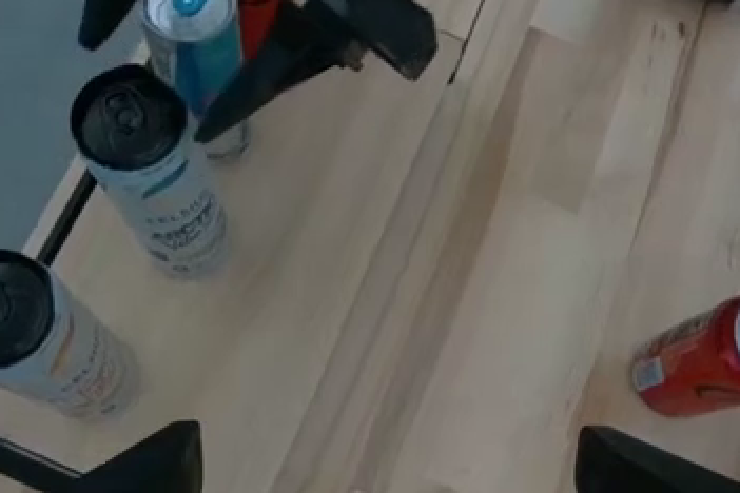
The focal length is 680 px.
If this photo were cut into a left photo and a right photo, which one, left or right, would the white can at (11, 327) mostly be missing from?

right

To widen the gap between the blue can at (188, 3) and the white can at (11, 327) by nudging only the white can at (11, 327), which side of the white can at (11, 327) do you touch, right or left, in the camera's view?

right

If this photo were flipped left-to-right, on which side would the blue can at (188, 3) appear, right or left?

right

